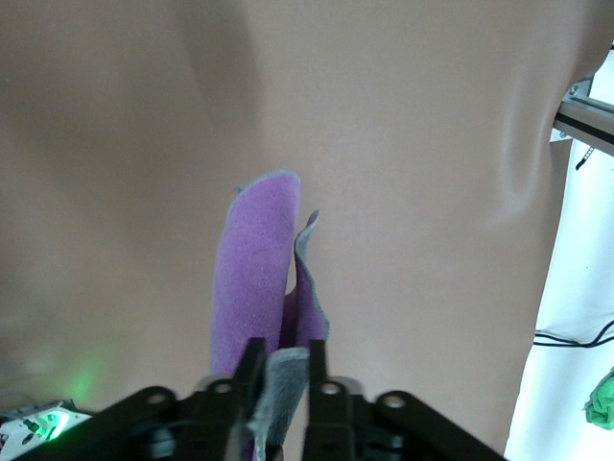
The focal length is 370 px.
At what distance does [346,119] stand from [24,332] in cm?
66.9

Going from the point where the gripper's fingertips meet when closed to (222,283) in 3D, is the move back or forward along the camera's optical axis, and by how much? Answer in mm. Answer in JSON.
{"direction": "forward", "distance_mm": 29}

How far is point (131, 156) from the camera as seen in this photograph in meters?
0.505

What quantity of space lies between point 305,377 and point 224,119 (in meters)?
0.411

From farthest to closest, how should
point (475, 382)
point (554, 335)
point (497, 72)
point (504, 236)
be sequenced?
point (475, 382) > point (554, 335) > point (504, 236) > point (497, 72)

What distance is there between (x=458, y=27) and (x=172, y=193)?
1.432 feet

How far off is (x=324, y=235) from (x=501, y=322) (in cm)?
42.4

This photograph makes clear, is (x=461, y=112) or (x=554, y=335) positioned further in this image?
(x=554, y=335)

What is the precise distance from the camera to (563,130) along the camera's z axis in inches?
19.83

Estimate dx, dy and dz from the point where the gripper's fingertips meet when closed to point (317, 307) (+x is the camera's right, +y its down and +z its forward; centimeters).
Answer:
(1.4, -2.4, 2.9)

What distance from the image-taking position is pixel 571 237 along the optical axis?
639mm

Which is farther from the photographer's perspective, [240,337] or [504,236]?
[504,236]

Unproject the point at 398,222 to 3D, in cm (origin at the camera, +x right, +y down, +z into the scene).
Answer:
(14.1, -2.0, 59.5)

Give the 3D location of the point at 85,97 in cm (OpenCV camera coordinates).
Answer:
(-28.0, -17.1, 46.0)

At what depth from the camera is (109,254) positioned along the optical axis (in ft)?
1.923

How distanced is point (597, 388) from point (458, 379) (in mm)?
368

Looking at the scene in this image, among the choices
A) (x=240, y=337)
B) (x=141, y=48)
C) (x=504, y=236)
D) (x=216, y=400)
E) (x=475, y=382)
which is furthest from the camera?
(x=475, y=382)

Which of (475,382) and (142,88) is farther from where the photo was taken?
(475,382)

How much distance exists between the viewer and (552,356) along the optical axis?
818 mm

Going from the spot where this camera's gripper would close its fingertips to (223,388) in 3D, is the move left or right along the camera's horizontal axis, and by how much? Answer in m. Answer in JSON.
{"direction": "left", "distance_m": 0.017}

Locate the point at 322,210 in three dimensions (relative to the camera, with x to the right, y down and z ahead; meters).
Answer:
(0.020, -0.037, 0.573)

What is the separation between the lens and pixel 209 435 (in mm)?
89

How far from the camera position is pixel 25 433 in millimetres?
742

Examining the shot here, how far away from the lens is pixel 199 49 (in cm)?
44.2

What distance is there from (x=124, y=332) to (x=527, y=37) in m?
0.777

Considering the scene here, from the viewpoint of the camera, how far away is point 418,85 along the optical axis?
48.4 centimetres

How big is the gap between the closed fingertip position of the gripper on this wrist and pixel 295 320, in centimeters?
3.2
